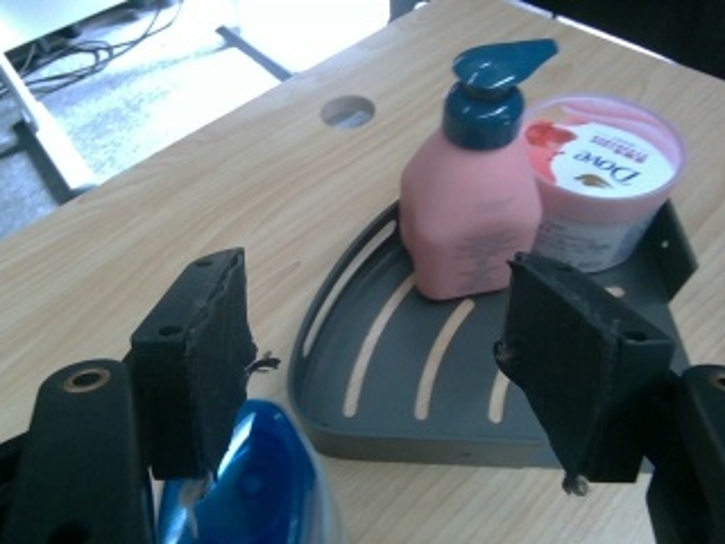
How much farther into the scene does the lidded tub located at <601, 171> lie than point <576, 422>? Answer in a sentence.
Depth difference is 8.0 inches.
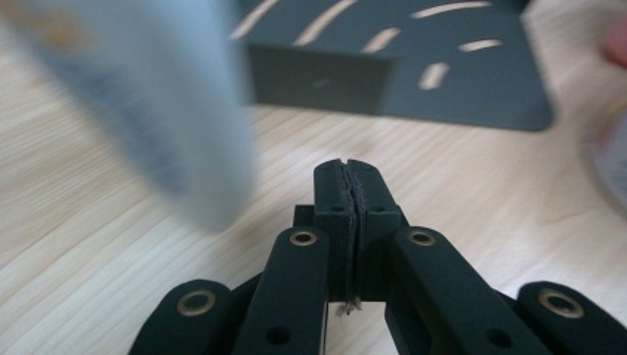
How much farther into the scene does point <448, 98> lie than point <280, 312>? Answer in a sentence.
Depth difference is 4.9 inches.
